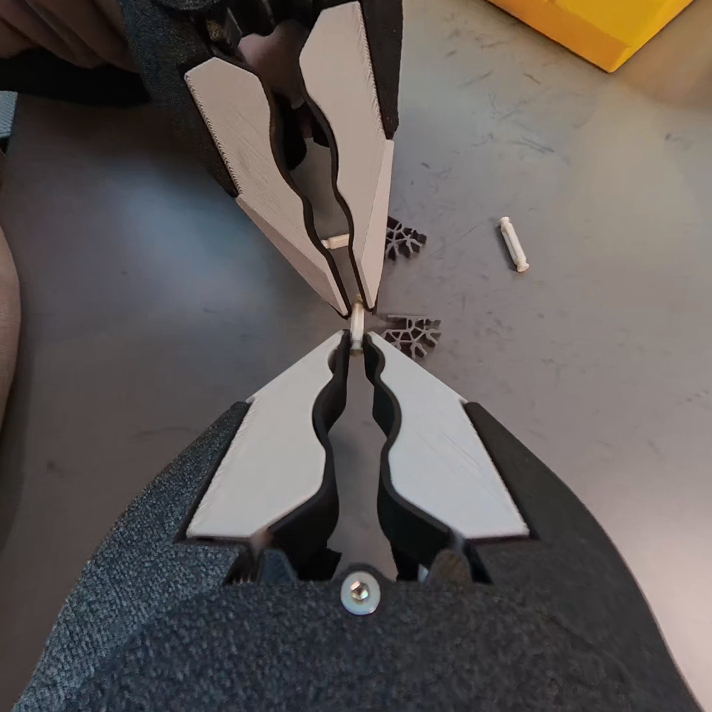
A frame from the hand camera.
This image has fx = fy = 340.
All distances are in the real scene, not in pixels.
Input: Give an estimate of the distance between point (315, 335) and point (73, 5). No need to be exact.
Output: ~21cm
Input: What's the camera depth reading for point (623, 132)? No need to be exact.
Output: ~22cm
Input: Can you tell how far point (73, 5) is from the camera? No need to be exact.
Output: ~19cm
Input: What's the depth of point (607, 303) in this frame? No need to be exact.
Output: ~19cm
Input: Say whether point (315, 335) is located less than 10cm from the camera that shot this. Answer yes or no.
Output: no
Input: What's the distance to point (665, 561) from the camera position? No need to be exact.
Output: ~15cm
